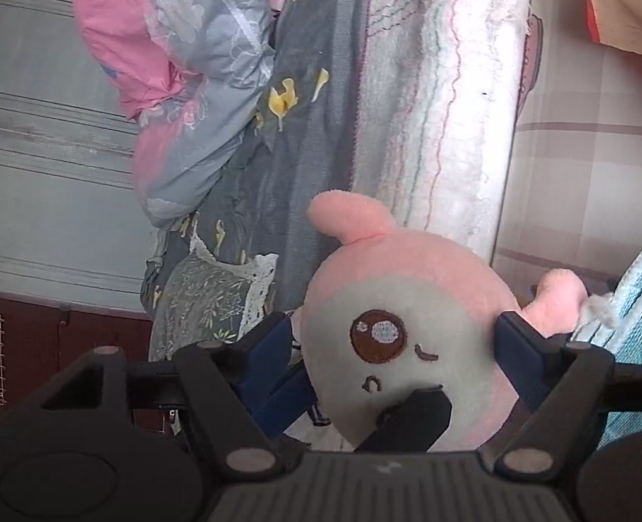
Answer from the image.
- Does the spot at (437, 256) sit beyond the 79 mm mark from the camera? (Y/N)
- Y.
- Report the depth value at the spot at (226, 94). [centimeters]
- 73.8 cm.
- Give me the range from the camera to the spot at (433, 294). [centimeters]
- 12.8 cm.
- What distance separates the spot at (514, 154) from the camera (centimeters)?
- 24.8 cm.
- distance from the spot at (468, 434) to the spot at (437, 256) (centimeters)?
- 5.5 cm.
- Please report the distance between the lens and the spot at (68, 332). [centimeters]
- 243.6 cm.
